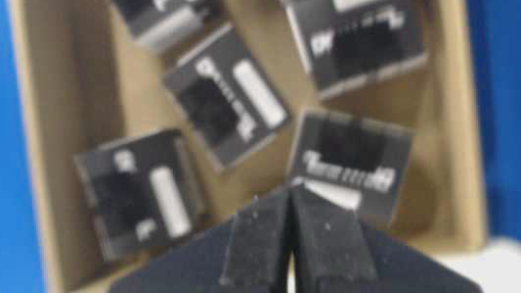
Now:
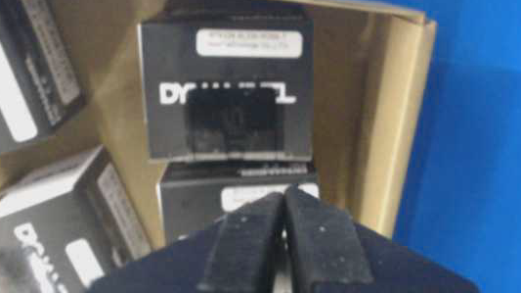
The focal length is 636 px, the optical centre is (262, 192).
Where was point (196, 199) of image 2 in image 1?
[318, 9]
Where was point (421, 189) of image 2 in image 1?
[483, 8]
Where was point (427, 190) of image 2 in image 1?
[488, 8]
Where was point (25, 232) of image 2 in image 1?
[204, 68]
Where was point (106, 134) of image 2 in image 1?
[239, 30]
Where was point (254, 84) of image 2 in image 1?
out of view
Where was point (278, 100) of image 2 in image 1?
out of view
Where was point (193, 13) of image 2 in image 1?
out of view
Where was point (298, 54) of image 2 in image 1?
out of view
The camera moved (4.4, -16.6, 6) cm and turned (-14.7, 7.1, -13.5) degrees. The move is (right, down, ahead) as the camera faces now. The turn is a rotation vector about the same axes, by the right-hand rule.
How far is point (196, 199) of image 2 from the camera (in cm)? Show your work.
Same point in image 1: (318, 9)
Lens distortion: small
With the camera's turn undone = (318, 9) rotated by (14.7, -7.1, 13.5) degrees = (307, -171)
Shift in y = -171 - 199 = -370 px
Pixels from centre = -171 - 192 = -363 px
Depth = (focal length * move down - pixels from centre * move ahead) / shift = (636 * (-16.6) - (-363) * 6) / (-370) = (-10557.6 - (-2178)) / (-370) = -8379.6 / (-370) = 22.6 cm
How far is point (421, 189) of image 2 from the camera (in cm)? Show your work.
Same point in image 1: (483, 8)
Lens distortion: small
With the camera's turn undone = (483, 8) rotated by (14.7, -7.1, 13.5) degrees = (474, -120)
Shift in y = -120 - 189 = -309 px
Pixels from centre = -120 - 192 = -312 px
Depth = (focal length * move down - pixels from centre * move ahead) / shift = (636 * (-16.6) - (-312) * 6) / (-309) = (-10557.6 - (-1872)) / (-309) = -8685.6 / (-309) = 28.1 cm
